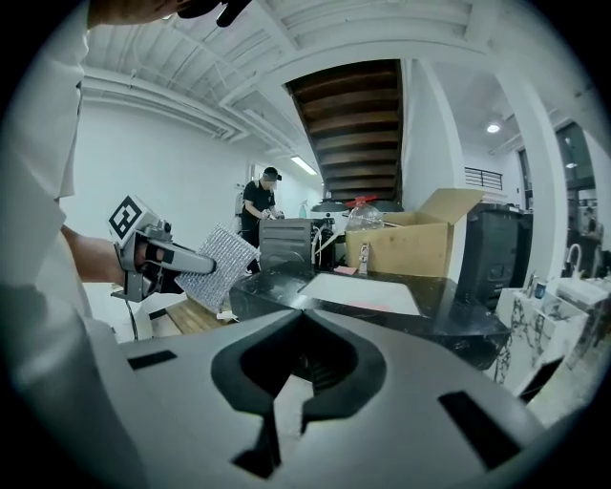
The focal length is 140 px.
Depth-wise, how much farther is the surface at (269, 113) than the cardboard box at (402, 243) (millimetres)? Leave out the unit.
1057
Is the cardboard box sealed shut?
No, its flap is open.
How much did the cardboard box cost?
Can't tell from the photo.
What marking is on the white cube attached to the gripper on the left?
A black-and-white square marker, like a printed code.
